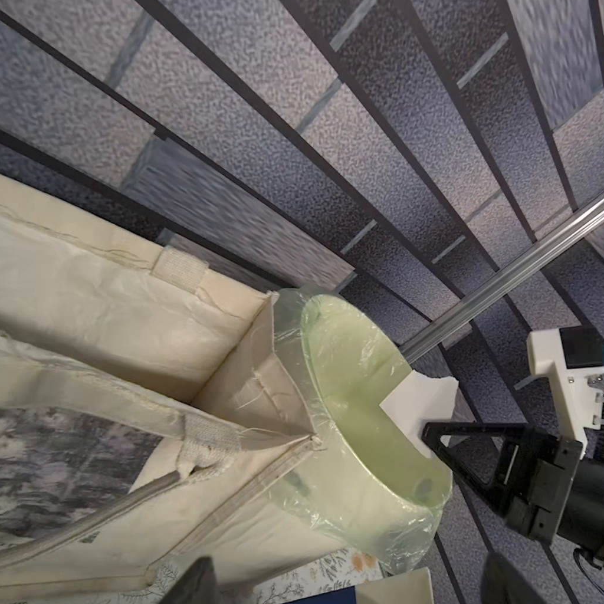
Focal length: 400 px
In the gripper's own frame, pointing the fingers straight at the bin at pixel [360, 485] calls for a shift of 1.4 centimetres to the right and 16.9 centimetres down.
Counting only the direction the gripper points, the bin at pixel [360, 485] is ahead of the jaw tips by 19.7 centimetres.
